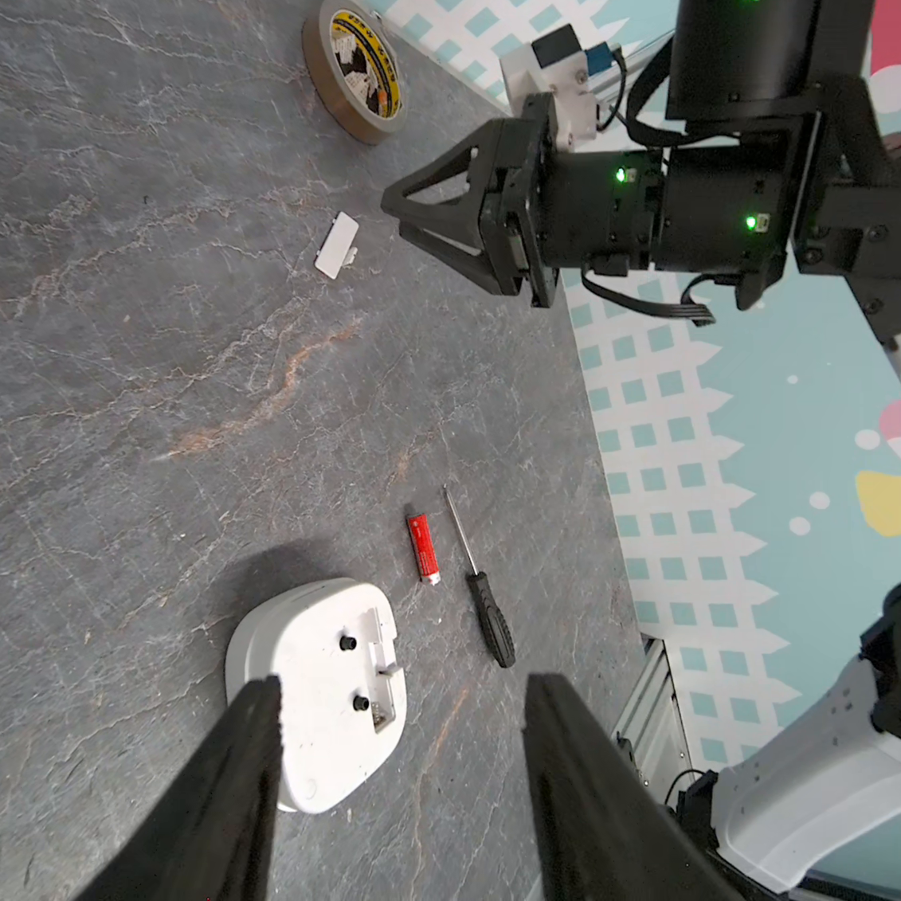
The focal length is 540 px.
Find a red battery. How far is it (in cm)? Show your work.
Location: (417, 520)
Endpoints: (415, 515), (432, 584)
Size in the image = sqrt((432 - 415)^2 + (584 - 515)^2) = 71 px
Real size: about 4.8 cm
Distance = focal length * real size / size in the image = 540 * 4.8 / 71 = 36.5 cm
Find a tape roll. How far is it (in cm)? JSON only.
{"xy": [354, 69], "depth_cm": 43.0}
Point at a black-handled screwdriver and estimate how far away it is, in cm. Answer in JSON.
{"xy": [492, 620], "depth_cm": 42.8}
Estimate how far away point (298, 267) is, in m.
0.355
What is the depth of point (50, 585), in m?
0.215
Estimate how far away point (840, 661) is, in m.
0.646
